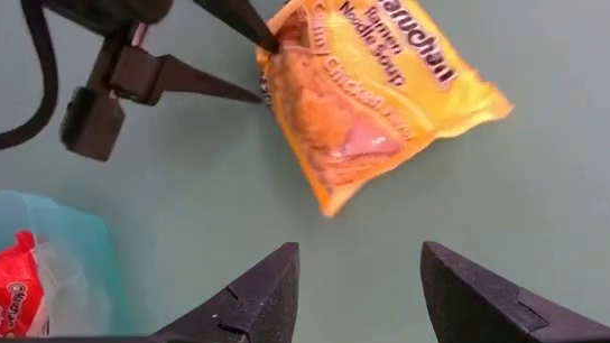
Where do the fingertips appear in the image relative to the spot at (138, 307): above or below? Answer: Above
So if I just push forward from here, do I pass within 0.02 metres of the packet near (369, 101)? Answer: No
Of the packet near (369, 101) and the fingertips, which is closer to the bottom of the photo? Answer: The fingertips
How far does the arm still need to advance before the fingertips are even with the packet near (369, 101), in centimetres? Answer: 13.0 centimetres
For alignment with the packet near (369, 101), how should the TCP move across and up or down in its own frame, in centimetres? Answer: 0.9 centimetres right / 3.5 centimetres up
